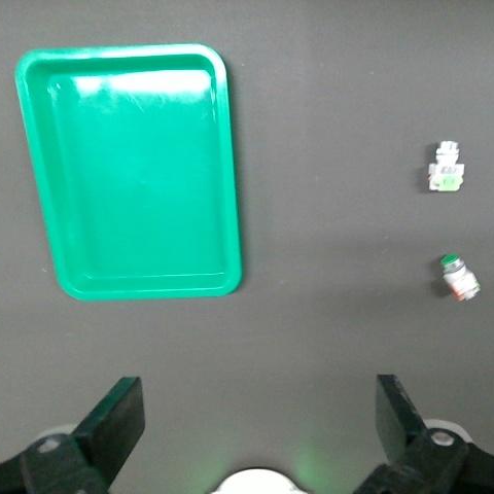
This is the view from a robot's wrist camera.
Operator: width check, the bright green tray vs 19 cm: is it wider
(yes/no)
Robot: Yes.
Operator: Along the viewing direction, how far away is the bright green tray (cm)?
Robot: It's roughly 53.3 cm from the lens.
